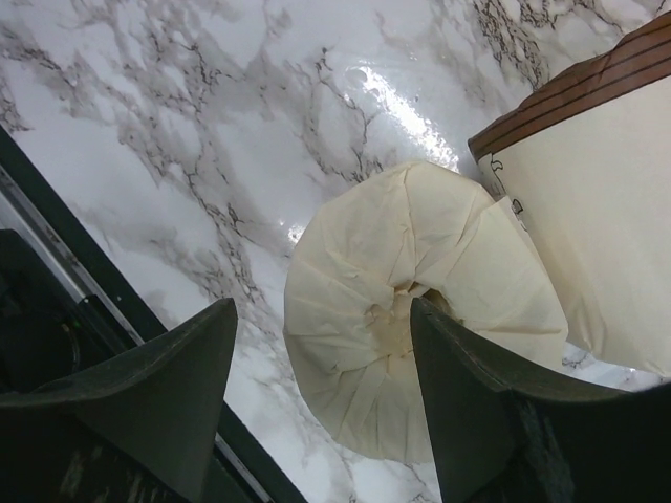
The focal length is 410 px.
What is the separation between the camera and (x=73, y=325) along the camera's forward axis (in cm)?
31.7

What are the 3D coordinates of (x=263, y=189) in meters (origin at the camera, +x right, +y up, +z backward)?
(-0.051, 0.044, -0.279)

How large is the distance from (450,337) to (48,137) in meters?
0.347

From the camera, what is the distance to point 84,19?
0.969ft

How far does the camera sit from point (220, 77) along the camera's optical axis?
0.277 meters

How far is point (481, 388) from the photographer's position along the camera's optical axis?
0.076 meters

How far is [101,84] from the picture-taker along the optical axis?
298 millimetres

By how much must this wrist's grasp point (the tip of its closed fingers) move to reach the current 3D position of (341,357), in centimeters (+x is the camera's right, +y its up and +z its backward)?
(0.7, -2.3, -1.9)

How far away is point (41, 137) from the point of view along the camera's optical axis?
12.42 inches

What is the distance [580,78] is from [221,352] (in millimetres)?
148

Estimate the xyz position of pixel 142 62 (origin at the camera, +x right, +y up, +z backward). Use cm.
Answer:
(-13.9, 13.6, -28.9)

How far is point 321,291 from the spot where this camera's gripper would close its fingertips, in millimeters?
22

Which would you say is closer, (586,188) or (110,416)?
(110,416)

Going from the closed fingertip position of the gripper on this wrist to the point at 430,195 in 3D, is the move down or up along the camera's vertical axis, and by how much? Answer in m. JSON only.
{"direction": "up", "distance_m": 0.041}

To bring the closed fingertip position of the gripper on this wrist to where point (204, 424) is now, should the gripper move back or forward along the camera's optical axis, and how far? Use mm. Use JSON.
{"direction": "back", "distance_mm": 36}

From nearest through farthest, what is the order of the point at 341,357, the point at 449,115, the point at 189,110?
the point at 341,357 → the point at 449,115 → the point at 189,110

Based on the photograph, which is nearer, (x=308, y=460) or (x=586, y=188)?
(x=586, y=188)

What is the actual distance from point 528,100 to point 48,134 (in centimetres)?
33.8

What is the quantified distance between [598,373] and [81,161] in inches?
15.14

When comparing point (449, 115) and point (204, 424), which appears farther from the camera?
point (449, 115)

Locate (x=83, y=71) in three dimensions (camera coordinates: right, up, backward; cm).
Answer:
(-18.8, 13.4, -30.1)

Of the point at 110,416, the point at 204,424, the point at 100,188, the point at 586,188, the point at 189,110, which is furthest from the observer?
the point at 100,188

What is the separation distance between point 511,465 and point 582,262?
0.105 m

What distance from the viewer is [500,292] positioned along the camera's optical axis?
0.145 meters

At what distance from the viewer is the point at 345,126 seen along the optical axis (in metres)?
0.262

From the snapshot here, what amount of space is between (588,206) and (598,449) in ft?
0.381

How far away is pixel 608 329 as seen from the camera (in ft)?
0.472
